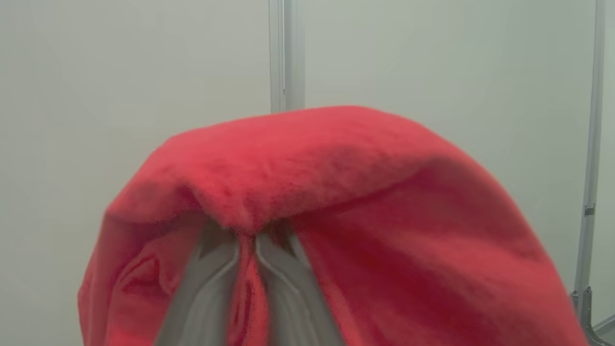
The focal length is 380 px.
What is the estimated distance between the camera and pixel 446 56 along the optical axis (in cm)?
90.3

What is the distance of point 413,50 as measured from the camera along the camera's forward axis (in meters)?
0.851

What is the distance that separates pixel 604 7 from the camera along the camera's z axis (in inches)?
47.58

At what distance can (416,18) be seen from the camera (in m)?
0.848

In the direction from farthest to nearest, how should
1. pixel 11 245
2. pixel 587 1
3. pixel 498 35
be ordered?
pixel 587 1, pixel 498 35, pixel 11 245

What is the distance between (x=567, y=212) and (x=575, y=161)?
15.2cm

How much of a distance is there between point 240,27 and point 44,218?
44.4cm

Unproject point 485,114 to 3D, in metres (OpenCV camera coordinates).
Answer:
(0.431, -0.145, 0.985)

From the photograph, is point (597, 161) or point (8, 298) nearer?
point (8, 298)

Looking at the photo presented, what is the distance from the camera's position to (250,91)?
2.197ft

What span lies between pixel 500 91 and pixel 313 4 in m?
0.559

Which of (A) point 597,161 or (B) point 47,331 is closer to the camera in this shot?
(B) point 47,331

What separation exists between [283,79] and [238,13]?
14.1 cm

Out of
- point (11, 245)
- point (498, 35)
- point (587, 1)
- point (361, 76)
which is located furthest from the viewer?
point (587, 1)

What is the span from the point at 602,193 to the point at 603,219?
0.086 meters

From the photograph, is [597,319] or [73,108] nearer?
[73,108]

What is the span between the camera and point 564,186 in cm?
117.9

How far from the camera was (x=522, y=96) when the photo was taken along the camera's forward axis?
3.446ft

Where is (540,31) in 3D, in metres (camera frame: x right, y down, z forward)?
(0.609, -0.375, 1.063)

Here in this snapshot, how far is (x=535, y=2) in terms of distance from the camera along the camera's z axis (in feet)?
3.432

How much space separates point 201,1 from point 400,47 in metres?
0.437

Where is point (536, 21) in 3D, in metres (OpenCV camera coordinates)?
(0.595, -0.396, 1.053)

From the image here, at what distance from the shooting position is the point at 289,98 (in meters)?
0.711
